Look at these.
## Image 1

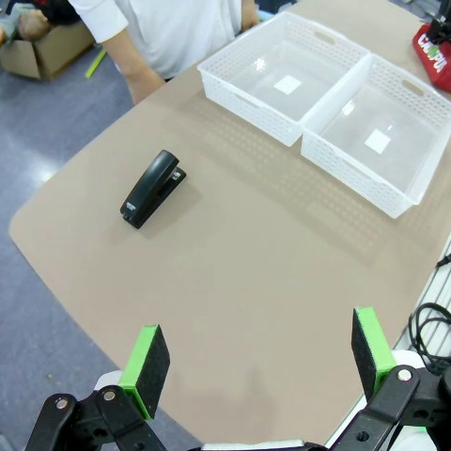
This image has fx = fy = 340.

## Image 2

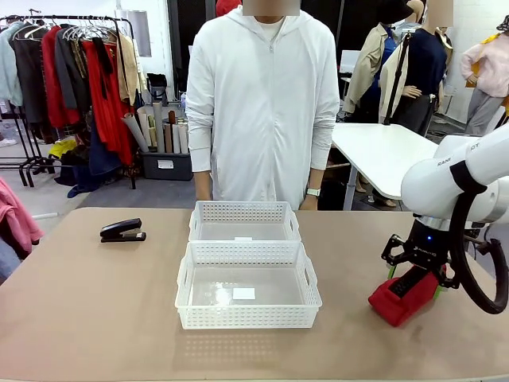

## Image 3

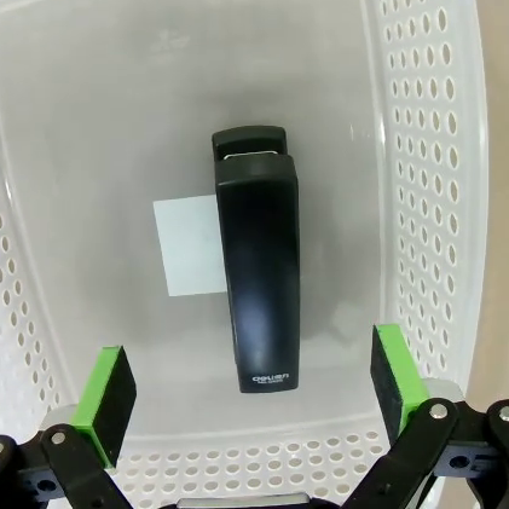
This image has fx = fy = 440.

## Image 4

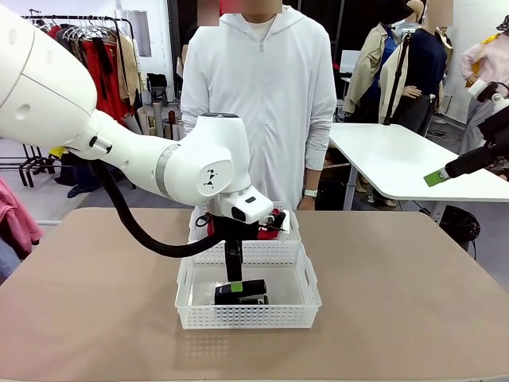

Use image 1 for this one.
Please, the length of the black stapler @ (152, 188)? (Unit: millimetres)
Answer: Around 117 millimetres.
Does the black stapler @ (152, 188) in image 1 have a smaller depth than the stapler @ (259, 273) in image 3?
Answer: No.
